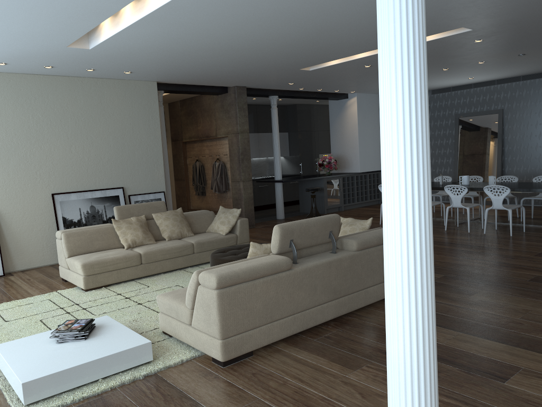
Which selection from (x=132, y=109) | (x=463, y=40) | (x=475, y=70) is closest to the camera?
(x=463, y=40)

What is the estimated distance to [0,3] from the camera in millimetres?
4122

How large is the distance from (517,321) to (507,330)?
9.9 inches

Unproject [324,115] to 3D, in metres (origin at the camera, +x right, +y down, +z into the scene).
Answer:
(1.68, -2.76, 14.68)

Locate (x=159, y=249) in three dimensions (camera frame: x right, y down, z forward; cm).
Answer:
(-151, 62, 632)

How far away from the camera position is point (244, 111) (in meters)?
9.87

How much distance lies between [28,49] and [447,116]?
10.0m

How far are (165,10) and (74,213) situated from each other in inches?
169

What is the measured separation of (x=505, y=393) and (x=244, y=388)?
1.64 m

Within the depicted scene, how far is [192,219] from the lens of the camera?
7312mm

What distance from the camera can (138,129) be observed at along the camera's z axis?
837 cm

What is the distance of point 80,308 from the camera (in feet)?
16.6

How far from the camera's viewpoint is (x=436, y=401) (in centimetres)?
170

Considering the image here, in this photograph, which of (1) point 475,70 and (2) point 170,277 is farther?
(1) point 475,70

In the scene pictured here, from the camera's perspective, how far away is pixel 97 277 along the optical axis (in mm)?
5788

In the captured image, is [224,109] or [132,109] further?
[224,109]

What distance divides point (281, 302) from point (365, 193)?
30.9ft

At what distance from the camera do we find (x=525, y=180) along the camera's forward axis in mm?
10968

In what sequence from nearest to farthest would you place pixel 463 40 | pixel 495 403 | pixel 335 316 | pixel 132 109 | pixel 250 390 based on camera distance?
pixel 495 403, pixel 250 390, pixel 335 316, pixel 463 40, pixel 132 109

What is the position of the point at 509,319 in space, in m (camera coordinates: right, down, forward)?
(2.07, 1.00, 4.07)

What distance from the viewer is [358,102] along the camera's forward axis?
12.2 m

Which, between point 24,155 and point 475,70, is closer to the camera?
point 24,155

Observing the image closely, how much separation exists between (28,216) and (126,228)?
6.37ft
